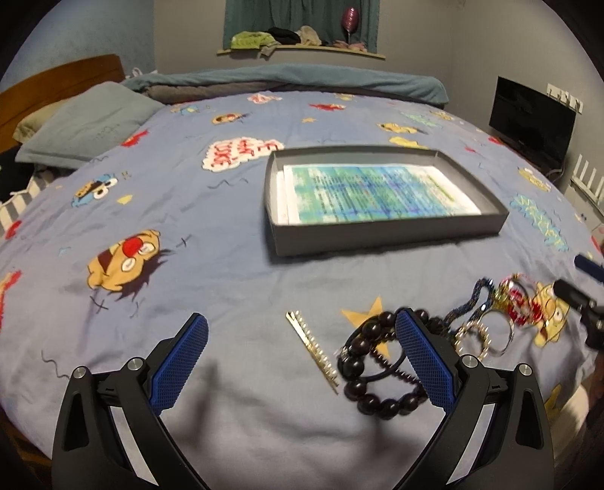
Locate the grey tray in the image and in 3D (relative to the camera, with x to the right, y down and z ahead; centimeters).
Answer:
(381, 236), at (7.4, -1.2, 20.5)

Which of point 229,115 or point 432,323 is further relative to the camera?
point 229,115

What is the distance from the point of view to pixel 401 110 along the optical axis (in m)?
0.756

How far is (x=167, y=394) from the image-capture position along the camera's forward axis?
60 millimetres

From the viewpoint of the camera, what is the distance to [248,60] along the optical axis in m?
1.605

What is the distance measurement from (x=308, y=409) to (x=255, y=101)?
3.043 feet

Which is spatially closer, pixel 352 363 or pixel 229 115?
pixel 352 363

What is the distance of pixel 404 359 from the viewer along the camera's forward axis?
0.148m

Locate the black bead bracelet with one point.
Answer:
[378, 371]

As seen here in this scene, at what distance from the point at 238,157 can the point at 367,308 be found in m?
0.331

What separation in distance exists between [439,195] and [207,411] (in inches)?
14.53

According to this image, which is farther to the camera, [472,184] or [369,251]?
[472,184]

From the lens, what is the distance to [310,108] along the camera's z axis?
676 mm

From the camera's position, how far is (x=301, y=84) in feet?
3.112

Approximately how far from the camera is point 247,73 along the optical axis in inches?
34.98

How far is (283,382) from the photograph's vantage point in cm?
13.6

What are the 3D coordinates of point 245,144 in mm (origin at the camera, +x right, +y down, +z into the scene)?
(-110, -206, 417)

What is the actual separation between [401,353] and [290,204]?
7.93 inches

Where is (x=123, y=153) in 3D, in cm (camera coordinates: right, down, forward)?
(-44.8, -24.0, 41.8)
